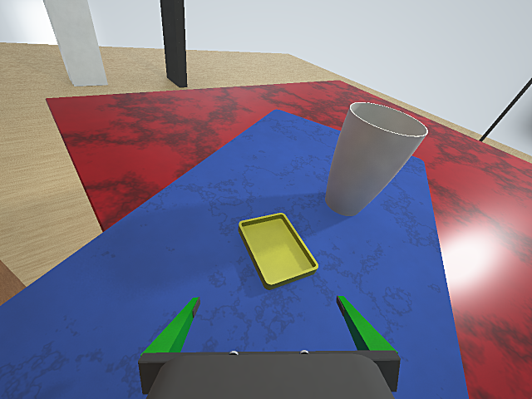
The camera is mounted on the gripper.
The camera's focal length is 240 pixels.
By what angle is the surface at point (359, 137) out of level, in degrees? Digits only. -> 88
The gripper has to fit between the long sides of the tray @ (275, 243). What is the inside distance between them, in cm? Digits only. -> 5.9
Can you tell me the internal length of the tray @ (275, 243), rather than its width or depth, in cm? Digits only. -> 8.3
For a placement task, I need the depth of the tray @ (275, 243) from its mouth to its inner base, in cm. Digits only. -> 0.8
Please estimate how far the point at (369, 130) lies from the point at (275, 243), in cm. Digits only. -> 16.5
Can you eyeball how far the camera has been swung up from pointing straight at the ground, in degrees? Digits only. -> 49
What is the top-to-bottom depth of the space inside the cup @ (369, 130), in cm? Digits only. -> 13.8
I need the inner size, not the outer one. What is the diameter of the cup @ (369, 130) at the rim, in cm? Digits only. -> 9.0
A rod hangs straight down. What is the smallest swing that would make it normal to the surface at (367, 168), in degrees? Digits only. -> 84
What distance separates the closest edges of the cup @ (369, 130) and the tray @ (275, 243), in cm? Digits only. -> 7.9
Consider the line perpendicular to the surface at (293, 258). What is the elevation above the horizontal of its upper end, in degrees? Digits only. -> 90
